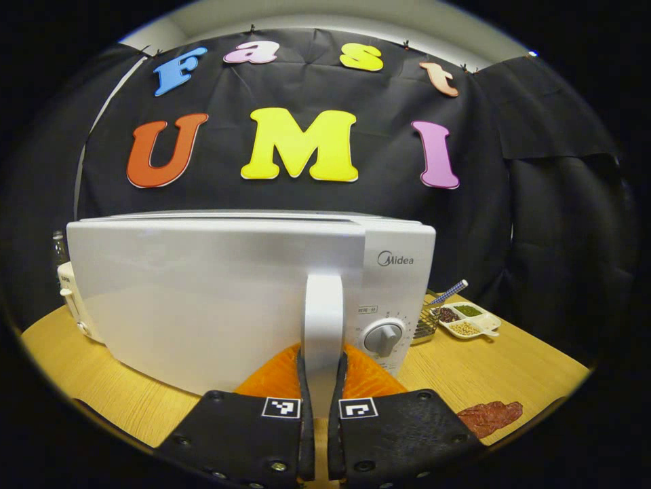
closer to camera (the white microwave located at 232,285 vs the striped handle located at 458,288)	The white microwave.
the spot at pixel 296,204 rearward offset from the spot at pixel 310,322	50.6 cm.
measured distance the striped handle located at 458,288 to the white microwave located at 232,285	31.4 cm.
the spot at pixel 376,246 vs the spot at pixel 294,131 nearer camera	The spot at pixel 376,246.
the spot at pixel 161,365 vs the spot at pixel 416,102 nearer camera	The spot at pixel 161,365.
